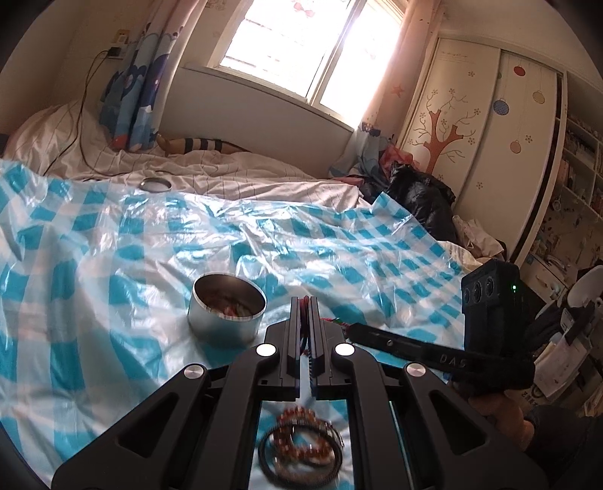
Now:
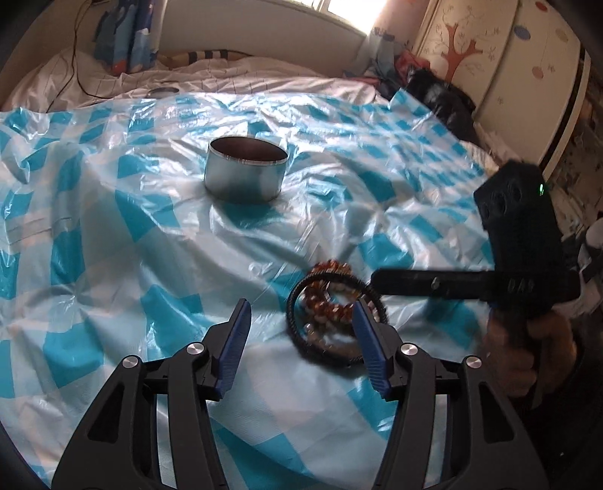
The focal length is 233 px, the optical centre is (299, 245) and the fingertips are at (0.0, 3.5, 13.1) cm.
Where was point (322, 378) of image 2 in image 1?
out of view
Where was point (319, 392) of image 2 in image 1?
out of view
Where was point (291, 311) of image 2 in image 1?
[262, 449]
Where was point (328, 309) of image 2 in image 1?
[291, 451]
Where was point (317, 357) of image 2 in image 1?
[282, 484]
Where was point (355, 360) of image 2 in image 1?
[314, 486]
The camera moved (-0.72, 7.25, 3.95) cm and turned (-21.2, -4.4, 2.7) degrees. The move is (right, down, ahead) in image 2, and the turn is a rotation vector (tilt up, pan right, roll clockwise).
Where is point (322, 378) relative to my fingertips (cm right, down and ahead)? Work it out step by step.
Same point in image 1: out of view, so can't triangulate
Estimated depth ≈ 13.6 cm
Right of the camera ≈ 1.5 cm
Down from the camera ≈ 8.8 cm
From the fingertips = (right, down, depth) - fingertips = (1.5, 8.8, 13.6) - (0.0, 3.5, 13.1) = (1.5, 5.3, 0.5) cm
Between the fingers? no
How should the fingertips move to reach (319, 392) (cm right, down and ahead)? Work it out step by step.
Same point in image 1: out of view, so can't triangulate
Estimated depth ≈ 12.4 cm
Right of the camera ≈ 1.3 cm
Down from the camera ≈ 9.1 cm
From the fingertips = (right, down, depth) - fingertips = (1.3, 9.1, 12.4) - (0.0, 3.5, 13.1) = (1.3, 5.6, -0.7) cm
Between the fingers? no
